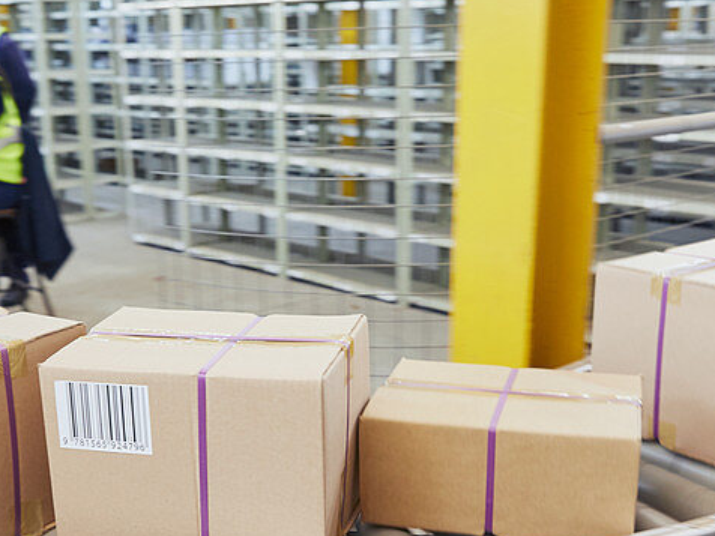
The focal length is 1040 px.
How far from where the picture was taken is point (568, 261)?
211cm

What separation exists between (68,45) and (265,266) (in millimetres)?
4538

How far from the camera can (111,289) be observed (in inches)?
298

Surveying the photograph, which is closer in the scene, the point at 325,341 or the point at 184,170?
the point at 325,341

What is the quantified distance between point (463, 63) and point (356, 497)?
2.98ft

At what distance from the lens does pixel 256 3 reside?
745 cm

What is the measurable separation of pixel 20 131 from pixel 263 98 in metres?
2.79

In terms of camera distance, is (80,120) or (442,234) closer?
(442,234)

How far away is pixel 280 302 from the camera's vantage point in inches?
281

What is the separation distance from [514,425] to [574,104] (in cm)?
79

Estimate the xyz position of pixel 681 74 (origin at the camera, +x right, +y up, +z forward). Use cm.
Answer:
(192, 114, 655)

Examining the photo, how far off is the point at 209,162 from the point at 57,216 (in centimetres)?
346

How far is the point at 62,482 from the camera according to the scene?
1.38 meters

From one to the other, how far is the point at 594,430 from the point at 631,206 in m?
5.04

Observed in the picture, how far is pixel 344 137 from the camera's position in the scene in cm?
775

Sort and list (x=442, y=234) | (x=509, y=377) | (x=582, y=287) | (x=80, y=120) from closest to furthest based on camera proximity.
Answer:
(x=509, y=377), (x=582, y=287), (x=442, y=234), (x=80, y=120)

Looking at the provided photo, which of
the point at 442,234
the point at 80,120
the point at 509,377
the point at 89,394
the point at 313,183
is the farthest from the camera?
the point at 80,120

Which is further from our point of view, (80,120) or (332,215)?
(80,120)

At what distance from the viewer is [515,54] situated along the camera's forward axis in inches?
77.9

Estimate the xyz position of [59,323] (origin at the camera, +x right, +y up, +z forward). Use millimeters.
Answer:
(-464, -86, 1591)

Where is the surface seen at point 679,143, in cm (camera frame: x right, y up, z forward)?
(202, 77, 687)

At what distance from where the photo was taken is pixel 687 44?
6.57m

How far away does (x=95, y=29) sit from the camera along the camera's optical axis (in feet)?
34.9
